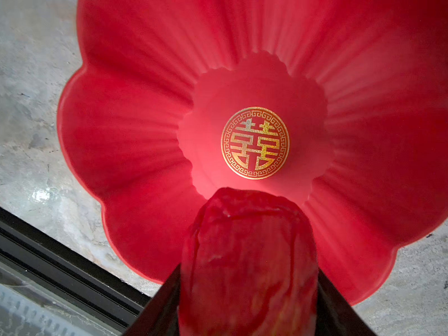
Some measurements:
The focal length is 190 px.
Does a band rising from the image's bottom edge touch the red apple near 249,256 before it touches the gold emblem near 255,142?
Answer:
Yes
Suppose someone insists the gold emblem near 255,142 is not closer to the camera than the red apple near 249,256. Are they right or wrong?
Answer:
Right
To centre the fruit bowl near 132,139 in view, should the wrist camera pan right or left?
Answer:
Left
